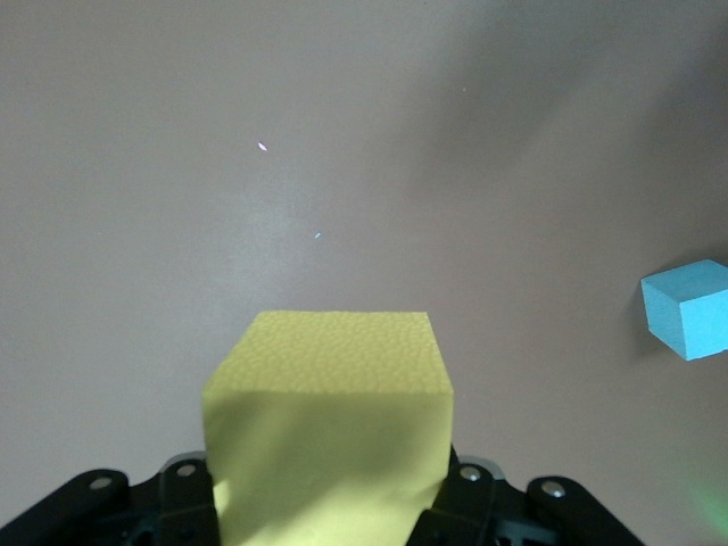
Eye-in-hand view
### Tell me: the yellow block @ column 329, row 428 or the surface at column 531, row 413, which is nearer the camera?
The yellow block @ column 329, row 428, I think.

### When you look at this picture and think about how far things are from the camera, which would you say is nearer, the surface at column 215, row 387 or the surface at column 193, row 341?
The surface at column 215, row 387 is in front.

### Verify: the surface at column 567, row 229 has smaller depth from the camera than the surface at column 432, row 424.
nope

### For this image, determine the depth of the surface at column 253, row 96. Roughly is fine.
The surface at column 253, row 96 sits about 370 mm away.

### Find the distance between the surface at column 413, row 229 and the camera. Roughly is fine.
That's 406 mm.

